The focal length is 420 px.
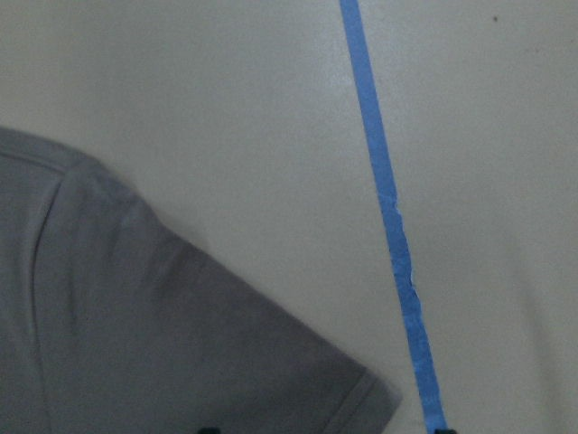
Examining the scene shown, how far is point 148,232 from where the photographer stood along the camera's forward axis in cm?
23.0

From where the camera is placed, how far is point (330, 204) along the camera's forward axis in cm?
22.3

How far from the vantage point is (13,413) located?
222 mm

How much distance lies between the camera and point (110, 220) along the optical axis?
23.3cm

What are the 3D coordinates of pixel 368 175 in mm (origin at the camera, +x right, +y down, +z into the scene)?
(42, -21, 223)

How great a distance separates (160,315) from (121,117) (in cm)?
11.5

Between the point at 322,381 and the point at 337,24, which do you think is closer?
the point at 322,381

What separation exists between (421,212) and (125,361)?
174 millimetres

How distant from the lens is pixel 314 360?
0.695 feet

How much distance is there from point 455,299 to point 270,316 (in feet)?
0.310

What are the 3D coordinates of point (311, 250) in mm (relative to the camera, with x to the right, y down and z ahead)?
(11, 18, 221)

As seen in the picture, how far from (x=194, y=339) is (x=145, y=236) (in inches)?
2.44

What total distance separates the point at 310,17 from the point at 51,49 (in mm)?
157

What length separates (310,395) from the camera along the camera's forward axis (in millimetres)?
210

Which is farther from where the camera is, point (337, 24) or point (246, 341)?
point (337, 24)

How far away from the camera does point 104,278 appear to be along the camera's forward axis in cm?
22.8

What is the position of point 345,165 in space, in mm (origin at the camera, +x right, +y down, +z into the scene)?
(30, -27, 225)

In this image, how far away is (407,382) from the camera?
20.7 centimetres

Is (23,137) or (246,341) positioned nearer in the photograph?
(246,341)

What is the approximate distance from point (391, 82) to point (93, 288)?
198 millimetres

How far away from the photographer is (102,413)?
0.715 feet
